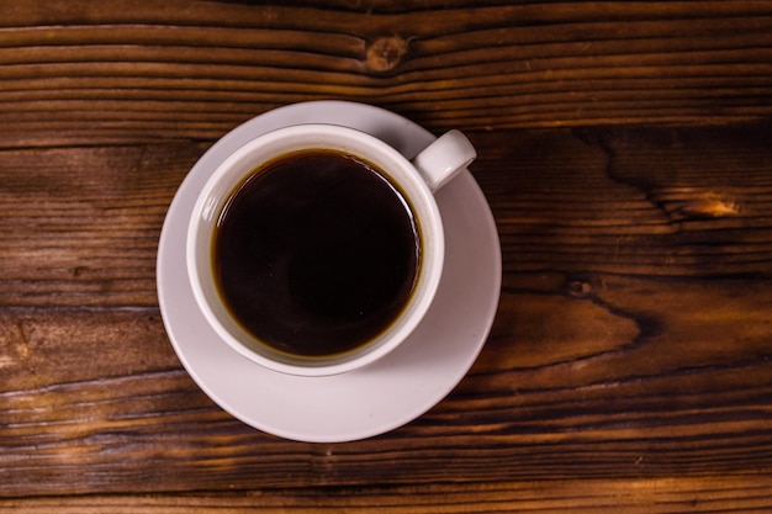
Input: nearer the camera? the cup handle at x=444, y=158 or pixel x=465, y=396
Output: the cup handle at x=444, y=158
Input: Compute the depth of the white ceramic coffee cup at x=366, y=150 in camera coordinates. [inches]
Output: around 19.8 in
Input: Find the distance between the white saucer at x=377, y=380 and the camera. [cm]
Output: around 52.5 cm
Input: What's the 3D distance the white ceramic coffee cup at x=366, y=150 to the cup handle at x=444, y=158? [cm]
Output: around 3.5 cm
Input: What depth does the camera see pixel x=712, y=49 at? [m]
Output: around 0.566 m
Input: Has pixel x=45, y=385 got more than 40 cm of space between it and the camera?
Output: yes
